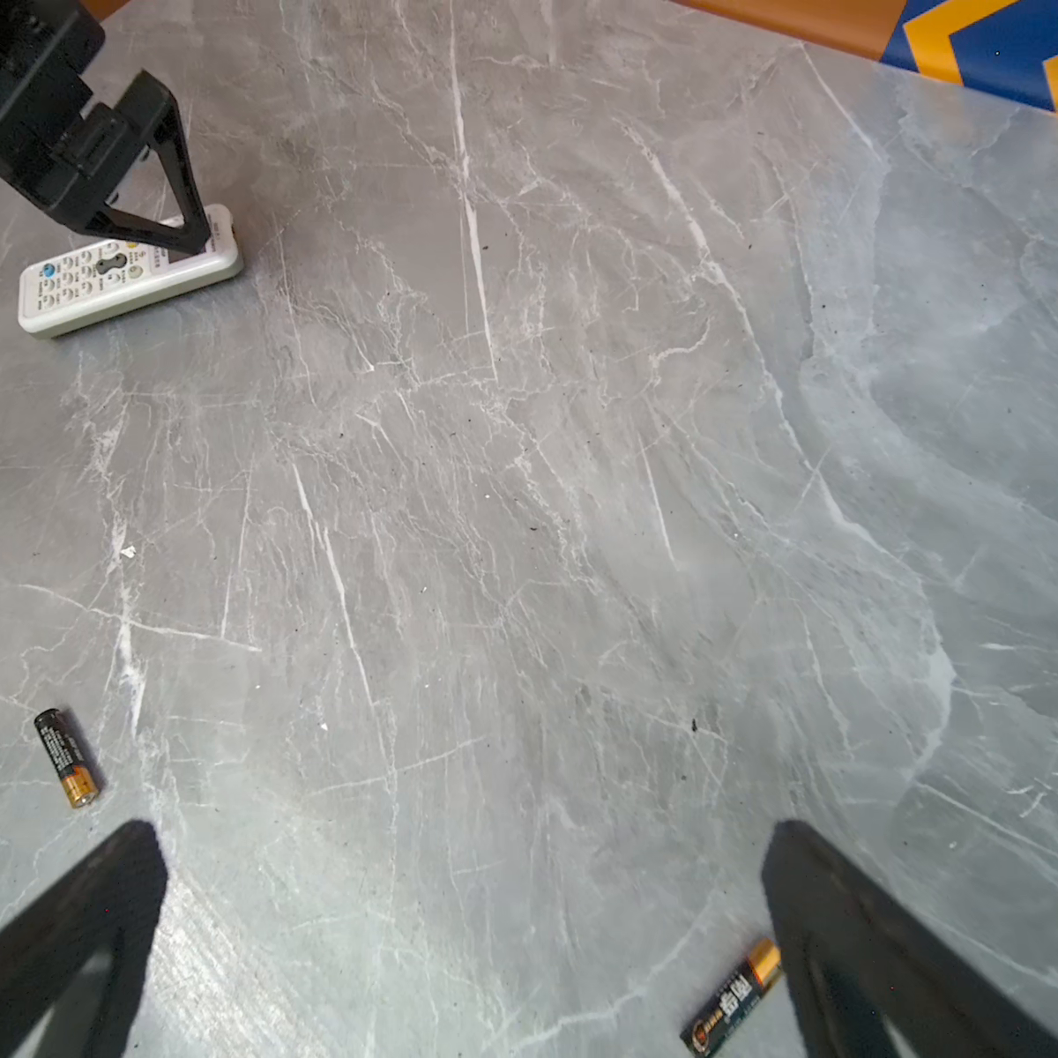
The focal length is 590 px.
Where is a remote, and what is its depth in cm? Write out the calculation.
Location: (113, 277)
Edge pixels: (17, 309), (234, 236)
Size in pixels = √((234 − 17)² + (309 − 236)²) = 229 px
Actual size ≈ 13.2 cm
Depth = focal length × actual size / size in pixels = 590 × 13.2 / 229 = 34.0 cm
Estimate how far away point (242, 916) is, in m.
0.231
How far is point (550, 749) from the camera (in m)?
0.242
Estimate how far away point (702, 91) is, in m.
0.390
